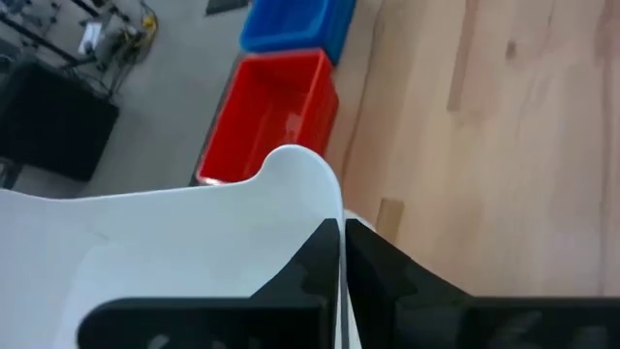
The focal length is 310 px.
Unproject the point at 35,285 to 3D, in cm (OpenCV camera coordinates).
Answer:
(-16.4, 6.4, 18.4)

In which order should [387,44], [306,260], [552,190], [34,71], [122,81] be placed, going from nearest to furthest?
1. [306,260]
2. [552,190]
3. [387,44]
4. [34,71]
5. [122,81]

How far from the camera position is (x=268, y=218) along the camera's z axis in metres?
0.159

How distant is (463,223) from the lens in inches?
10.56

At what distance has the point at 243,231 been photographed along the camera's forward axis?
0.542 feet

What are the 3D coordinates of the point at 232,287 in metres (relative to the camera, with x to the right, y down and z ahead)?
(-0.044, 0.059, 0.169)

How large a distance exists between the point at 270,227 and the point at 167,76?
7.783 feet

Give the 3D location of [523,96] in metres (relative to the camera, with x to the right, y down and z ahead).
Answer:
(0.189, -0.073, 0.278)

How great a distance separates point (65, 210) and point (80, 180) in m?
2.436

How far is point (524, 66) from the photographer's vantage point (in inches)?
11.25

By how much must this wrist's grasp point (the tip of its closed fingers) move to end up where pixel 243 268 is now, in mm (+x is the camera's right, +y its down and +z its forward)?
(-47, 29, 57)

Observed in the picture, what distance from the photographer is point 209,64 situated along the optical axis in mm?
1998

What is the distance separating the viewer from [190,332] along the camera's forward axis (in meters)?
0.036

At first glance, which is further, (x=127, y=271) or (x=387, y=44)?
(x=387, y=44)

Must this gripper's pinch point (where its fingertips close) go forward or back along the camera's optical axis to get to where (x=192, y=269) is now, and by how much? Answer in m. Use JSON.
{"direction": "forward", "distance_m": 0.068}

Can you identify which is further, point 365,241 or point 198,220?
point 198,220

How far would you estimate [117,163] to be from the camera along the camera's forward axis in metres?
2.114

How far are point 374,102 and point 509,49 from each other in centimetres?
13.6

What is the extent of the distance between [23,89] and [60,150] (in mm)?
393

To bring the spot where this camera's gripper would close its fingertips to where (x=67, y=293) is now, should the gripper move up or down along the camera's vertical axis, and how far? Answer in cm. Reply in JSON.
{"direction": "down", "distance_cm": 5.2}

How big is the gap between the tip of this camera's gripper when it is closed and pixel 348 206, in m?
0.217

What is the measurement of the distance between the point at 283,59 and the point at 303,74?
2.9cm

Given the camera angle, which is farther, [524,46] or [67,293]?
[524,46]

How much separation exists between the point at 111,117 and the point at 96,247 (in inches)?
98.33

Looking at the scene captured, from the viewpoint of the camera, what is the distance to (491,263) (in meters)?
0.249

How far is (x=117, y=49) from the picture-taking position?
8.543 ft

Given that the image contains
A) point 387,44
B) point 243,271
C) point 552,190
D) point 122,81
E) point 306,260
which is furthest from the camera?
point 122,81
